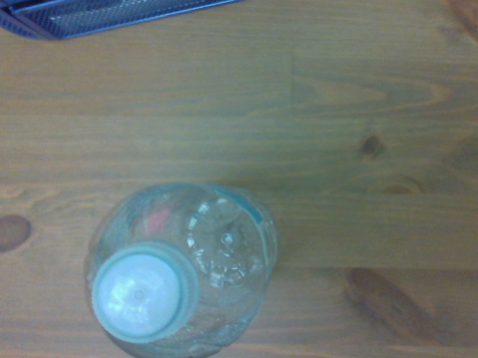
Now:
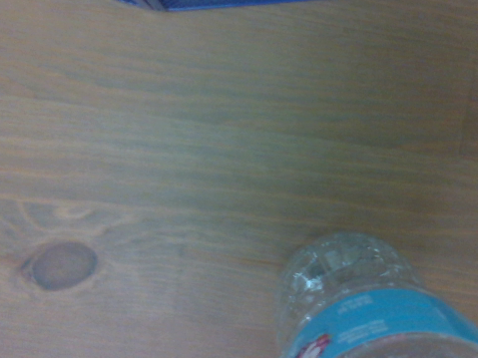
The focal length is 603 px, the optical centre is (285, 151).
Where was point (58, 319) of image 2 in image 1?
[7, 274]
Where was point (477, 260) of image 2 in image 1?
[316, 193]
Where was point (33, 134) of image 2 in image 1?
out of view
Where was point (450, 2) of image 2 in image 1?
[267, 5]
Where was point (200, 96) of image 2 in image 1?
[93, 97]
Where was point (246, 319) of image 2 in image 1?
hidden
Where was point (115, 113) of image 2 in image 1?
[33, 117]
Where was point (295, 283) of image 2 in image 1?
hidden
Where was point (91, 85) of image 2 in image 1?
[14, 99]
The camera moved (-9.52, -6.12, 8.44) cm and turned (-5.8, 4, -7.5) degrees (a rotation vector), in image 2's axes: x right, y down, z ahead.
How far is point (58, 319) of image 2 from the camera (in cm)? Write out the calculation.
Same point in image 1: (7, 274)
Lens distortion: small
Without the rotation = (7, 274) rotated by (5.8, -4, 7.5) degrees = (-52, 174)
Disparity in y = 174 − 319 = -145 px
Pixels from centre = 174 − 151 = 23 px
Depth = (focal length × move down − pixels from centre × move ahead) ÷ disparity = (603 × (-6.12) − 23 × 8.44) ÷ (-145) = (-3690.36 − 194.12) ÷ (-145) = -3884.48 ÷ (-145) = 26.8 cm
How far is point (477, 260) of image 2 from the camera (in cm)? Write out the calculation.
Same point in image 1: (316, 193)
Lens distortion: small
Without the rotation = (316, 193) rotated by (5.8, -4, 7.5) degrees = (272, 133)
Disparity in x = 272 − 477 = -205 px
Pixels from centre = 272 − 285 = -13 px
Depth = (focal length × move right − pixels from centre × move ahead) ÷ disparity = (603 × (-9.52) − (-13) × 8.44) ÷ (-205) = (-5740.56 − (-109.72)) ÷ (-205) = -5630.84 ÷ (-205) = 27.5 cm
